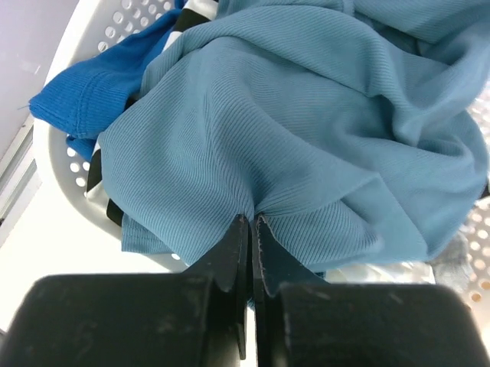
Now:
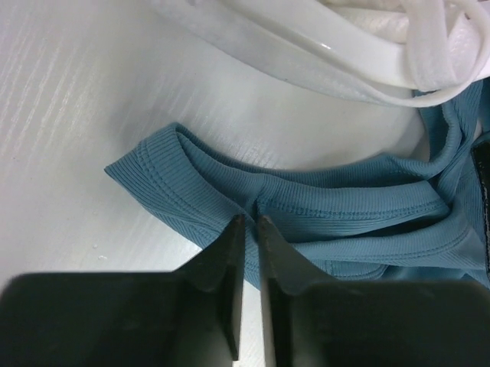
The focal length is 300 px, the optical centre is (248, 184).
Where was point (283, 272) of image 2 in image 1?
on the gripper
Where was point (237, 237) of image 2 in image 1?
on the gripper
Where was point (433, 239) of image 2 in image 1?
out of view
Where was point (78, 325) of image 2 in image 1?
on the gripper
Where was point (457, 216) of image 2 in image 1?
out of view
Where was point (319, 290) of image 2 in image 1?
on the gripper
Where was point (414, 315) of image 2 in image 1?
on the gripper
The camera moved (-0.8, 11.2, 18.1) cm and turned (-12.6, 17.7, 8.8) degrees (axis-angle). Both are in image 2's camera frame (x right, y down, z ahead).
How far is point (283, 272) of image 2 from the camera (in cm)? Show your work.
Match in image 1: it moves with the camera, so can't triangulate
Depth by eye ≈ 8.0 cm
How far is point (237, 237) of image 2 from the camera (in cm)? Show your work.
Match in image 1: it moves with the camera, so can't triangulate
Depth by eye ≈ 11.3 cm
